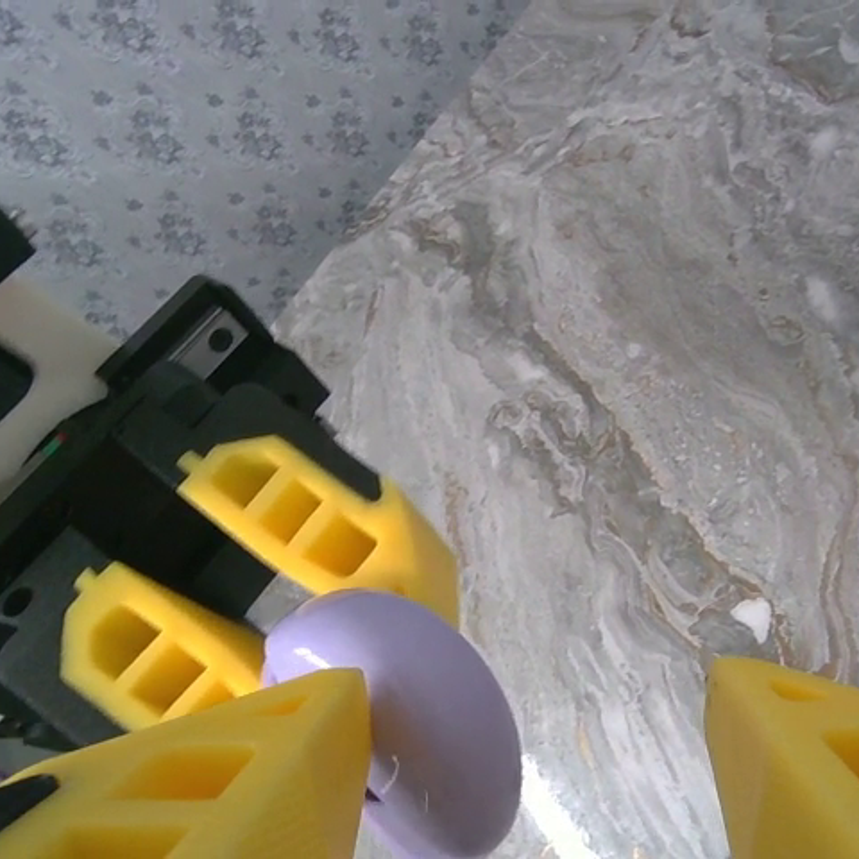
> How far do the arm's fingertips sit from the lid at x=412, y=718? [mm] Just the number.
21
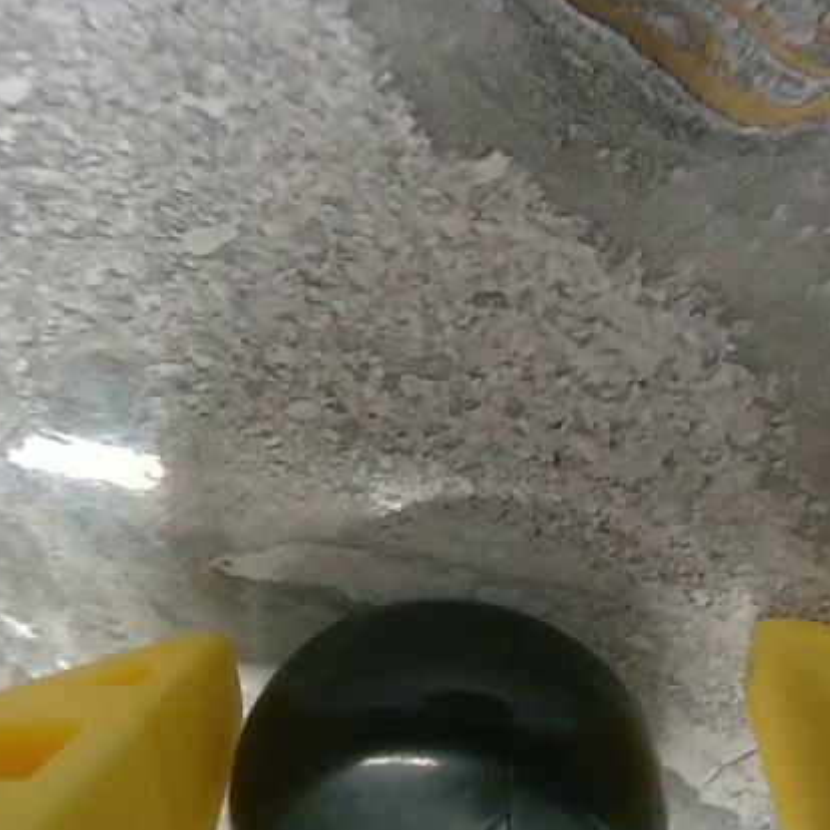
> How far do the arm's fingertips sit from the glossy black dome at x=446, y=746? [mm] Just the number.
19
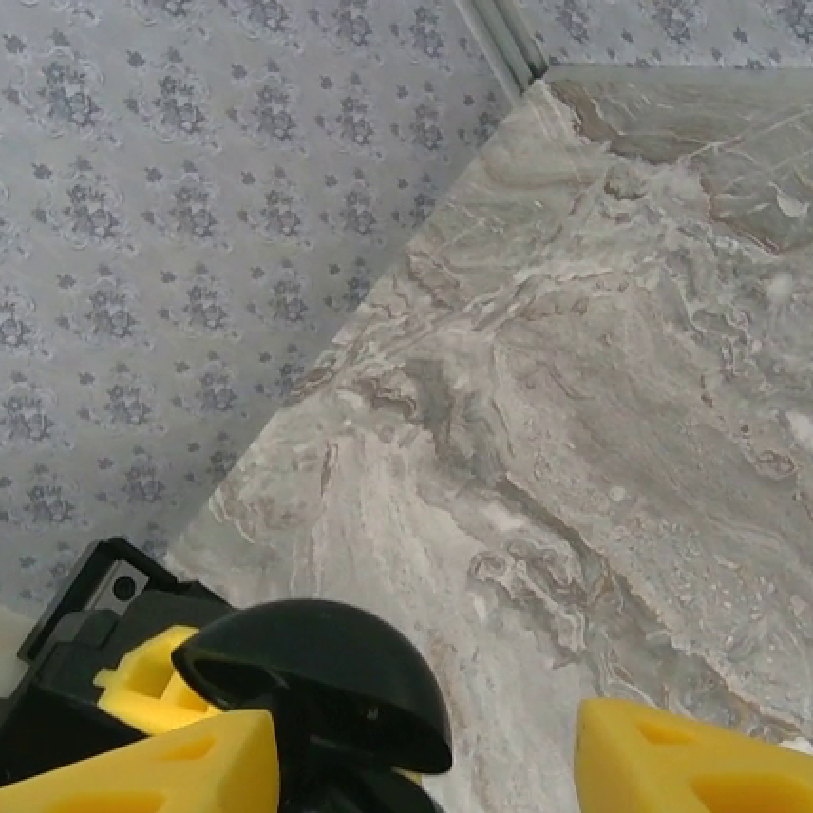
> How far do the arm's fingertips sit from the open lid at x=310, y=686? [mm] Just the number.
20
